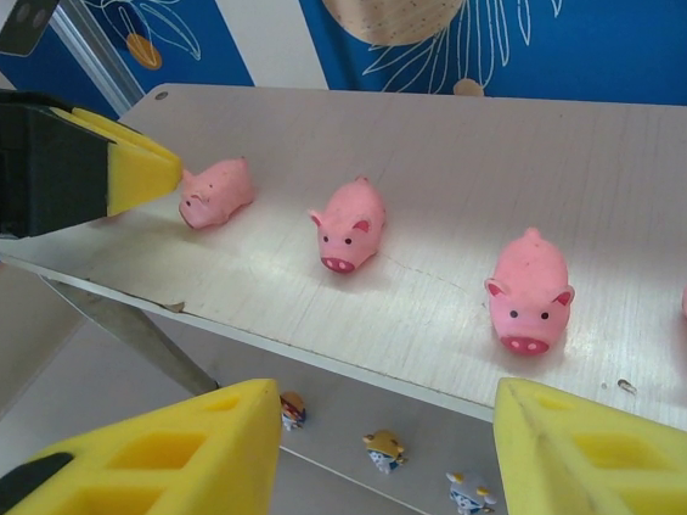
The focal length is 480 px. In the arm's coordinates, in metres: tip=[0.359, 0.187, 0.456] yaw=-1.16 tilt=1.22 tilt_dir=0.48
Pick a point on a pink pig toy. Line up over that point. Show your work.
Pink pig toy: pixel (530, 301)
Going straight down, the gripper lands at: (442, 514)
Gap right in the picture ≈ 0.041 m
Gap up in the picture ≈ 0.063 m
Picture right, in the arm's axes = (cos(yaw), sin(yaw)) = (cos(-1.16), sin(-1.16)) = (0.399, -0.917)
Picture up, in the arm's axes = (-sin(yaw), cos(yaw)) = (0.917, 0.399)
Move = gap right × picture right + gap up × picture up = 0.041 × (0.399, -0.917) + 0.063 × (0.917, 0.399) = (0.074, -0.012) m
Target = tip + move = (0.359, 0.187) + (0.074, -0.012) = (0.433, 0.175) m
Length of the move = √(0.074² + (-0.012)²) = 0.075 m
Lined up to begin with (within 0.02 m)? 0.075 ≥ 0.02, so no
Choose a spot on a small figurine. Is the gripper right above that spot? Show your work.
Small figurine: pixel (352, 222)
Going straight down, the gripper lands at: (442, 514)
Gap right in the picture ≈ -0.030 m
Gap up in the picture ≈ 0.118 m
Picture right, in the arm's axes = (cos(yaw), sin(yaw)) = (cos(-1.16), sin(-1.16)) = (0.399, -0.917)
Picture up, in the arm's axes = (-sin(yaw), cos(yaw)) = (0.917, 0.399)
Move = gap right × picture right + gap up × picture up = -0.030 × (0.399, -0.917) + 0.118 × (0.917, 0.399) = (0.096, 0.075) m
Target = tip + move = (0.359, 0.187) + (0.096, 0.075) = (0.455, 0.262) m
Length of the move = √(0.096² + 0.075²) = 0.122 m
Lined up (within 0.02 m)? 0.122 ≥ 0.02, so no
